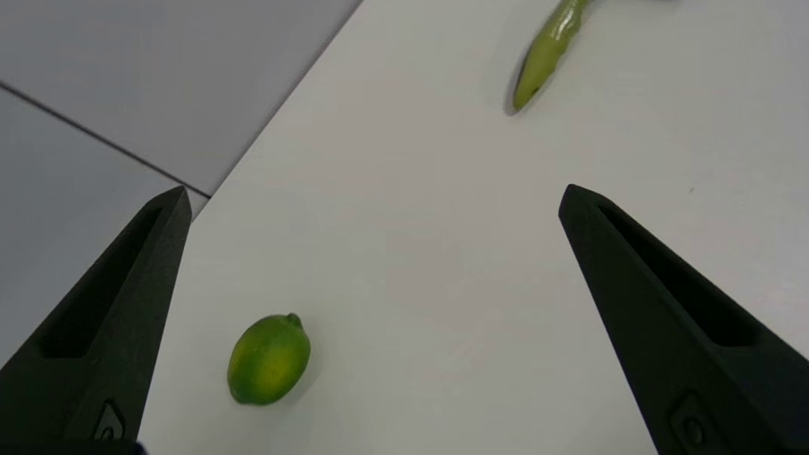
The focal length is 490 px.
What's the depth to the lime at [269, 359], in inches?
About 16 inches
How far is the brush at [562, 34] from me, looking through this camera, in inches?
About 17 inches
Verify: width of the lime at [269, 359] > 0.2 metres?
No
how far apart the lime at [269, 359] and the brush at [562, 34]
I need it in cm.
About 38 centimetres
